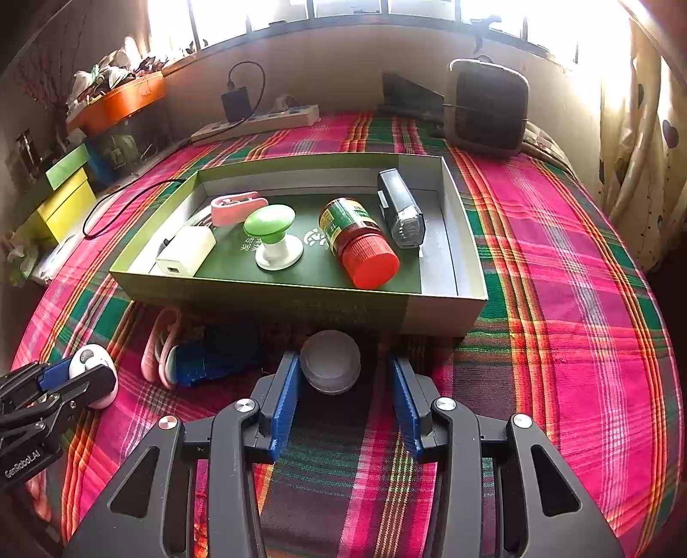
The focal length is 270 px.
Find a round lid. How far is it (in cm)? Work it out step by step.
Location: (329, 362)
Edges: (330, 329), (330, 395)
Size in the image = 395 - 329 = 66 px
Real size ≈ 3.1 cm
Depth = focal length × real size / size in the image = 270 × 3.1 / 66 = 12.7 cm
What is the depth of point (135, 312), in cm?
16.0
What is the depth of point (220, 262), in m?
0.180
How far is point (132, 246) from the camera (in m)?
0.160
